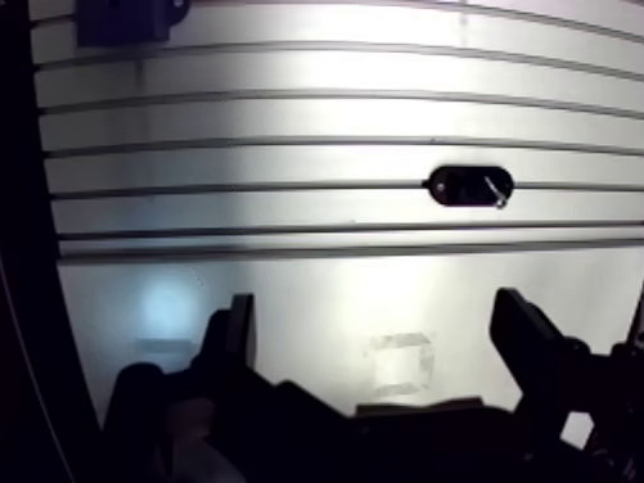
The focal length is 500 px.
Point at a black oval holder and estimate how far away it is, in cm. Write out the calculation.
Position in the image: (469, 186)
Edge pixels: (468, 206), (470, 164)
Span in the image = √((470 − 468)² + (206 − 164)²) = 42 px
Real span ≈ 4.6 cm
Distance from the camera = focal length × real span / span in the image = 500 × 4.6 / 42 = 54.8 cm
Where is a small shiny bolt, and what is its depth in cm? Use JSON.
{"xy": [496, 194], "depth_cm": 51.5}
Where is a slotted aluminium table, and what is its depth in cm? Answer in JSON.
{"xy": [300, 121], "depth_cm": 50.4}
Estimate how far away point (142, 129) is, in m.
0.499
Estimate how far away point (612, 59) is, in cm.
47.7
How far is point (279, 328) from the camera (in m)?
0.588
